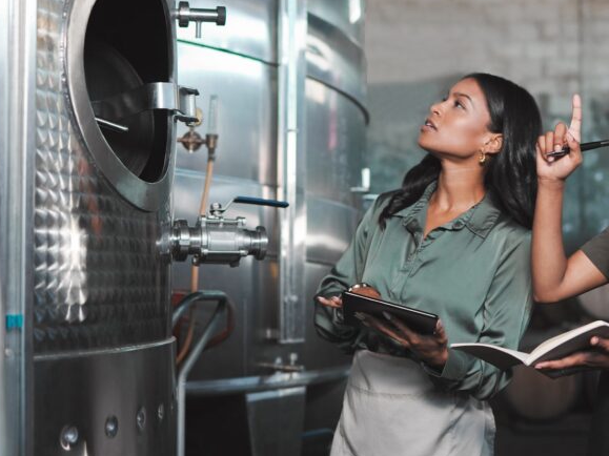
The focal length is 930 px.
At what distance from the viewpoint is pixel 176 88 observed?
217 cm

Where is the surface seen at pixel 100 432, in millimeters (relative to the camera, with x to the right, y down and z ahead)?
(-414, 417, 1916)

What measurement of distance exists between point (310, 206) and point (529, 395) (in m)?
3.51

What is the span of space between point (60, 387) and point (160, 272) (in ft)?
1.51

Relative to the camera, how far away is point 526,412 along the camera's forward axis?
22.8ft

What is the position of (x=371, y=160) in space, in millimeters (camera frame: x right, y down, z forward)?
(678, -680, 9346)

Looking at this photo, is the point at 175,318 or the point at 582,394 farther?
the point at 582,394

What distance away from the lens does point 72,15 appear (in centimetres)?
186

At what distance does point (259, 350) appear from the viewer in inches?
151

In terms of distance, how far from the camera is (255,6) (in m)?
3.86

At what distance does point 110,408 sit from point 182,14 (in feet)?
3.22

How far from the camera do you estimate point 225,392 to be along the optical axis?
3719 mm

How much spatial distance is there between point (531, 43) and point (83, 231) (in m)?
8.22

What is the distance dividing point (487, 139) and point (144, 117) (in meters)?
0.82

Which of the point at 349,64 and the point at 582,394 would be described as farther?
the point at 582,394

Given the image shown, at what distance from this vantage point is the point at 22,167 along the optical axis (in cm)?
172

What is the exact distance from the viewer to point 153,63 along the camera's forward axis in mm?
2369

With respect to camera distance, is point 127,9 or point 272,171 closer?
point 127,9

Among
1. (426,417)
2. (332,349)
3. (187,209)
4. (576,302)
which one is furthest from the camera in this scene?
(576,302)

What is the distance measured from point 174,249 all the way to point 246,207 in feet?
4.84

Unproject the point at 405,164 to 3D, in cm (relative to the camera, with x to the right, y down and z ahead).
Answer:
(102, -64, 940)

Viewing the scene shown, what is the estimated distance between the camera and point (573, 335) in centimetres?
161

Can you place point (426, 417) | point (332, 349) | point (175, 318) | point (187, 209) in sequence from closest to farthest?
1. point (426, 417)
2. point (175, 318)
3. point (187, 209)
4. point (332, 349)
